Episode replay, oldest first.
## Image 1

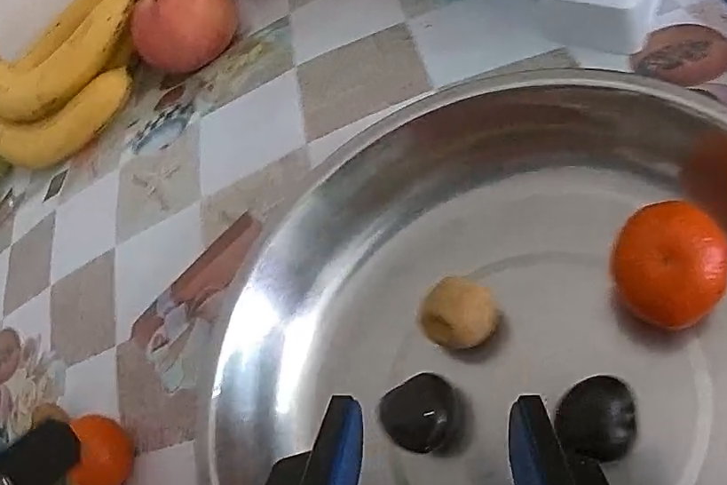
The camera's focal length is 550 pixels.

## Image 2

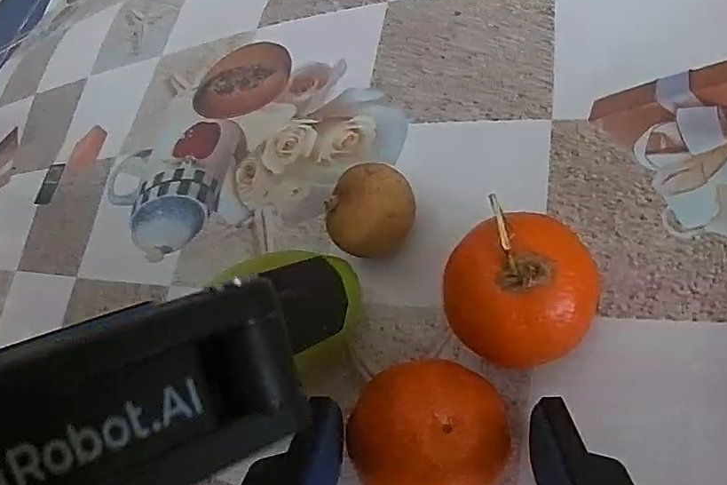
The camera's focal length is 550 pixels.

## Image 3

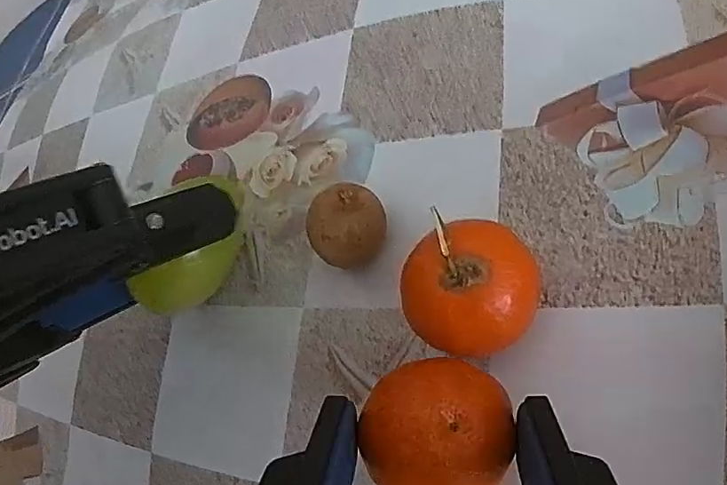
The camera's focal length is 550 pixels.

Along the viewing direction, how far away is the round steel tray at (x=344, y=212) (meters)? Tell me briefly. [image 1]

That's 0.208 metres.

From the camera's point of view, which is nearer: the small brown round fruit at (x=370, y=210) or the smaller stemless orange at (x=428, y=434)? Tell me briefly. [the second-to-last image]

The nearer one is the smaller stemless orange.

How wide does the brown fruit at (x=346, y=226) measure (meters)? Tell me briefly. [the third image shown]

About 0.026 metres across.

